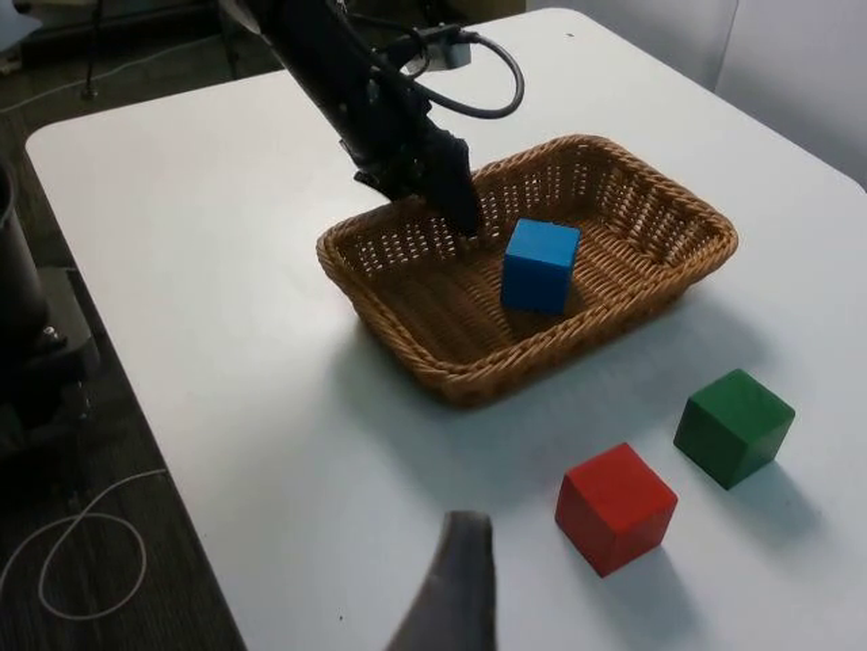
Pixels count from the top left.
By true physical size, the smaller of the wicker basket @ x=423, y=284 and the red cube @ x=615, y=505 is the red cube.
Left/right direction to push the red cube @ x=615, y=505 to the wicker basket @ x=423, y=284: left.
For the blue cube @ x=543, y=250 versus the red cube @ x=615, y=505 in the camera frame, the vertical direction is up.
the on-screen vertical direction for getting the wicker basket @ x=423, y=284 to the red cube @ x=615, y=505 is down
